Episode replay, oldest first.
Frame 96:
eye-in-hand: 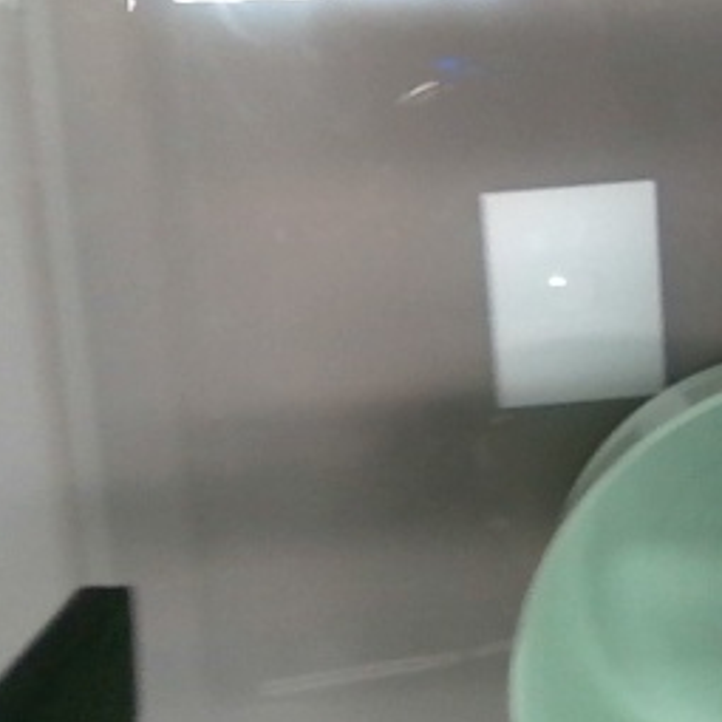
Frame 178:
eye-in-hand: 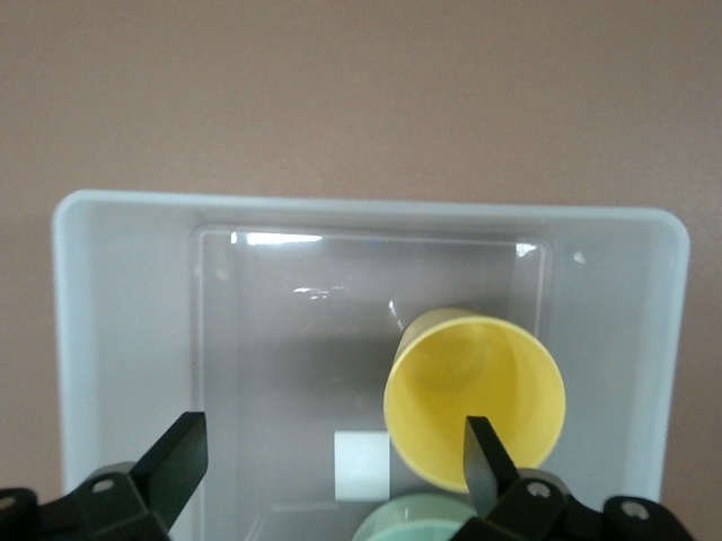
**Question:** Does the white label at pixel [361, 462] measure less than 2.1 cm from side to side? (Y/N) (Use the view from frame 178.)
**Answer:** N

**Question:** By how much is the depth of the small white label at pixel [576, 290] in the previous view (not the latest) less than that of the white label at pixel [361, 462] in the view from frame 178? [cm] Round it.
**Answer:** 5 cm

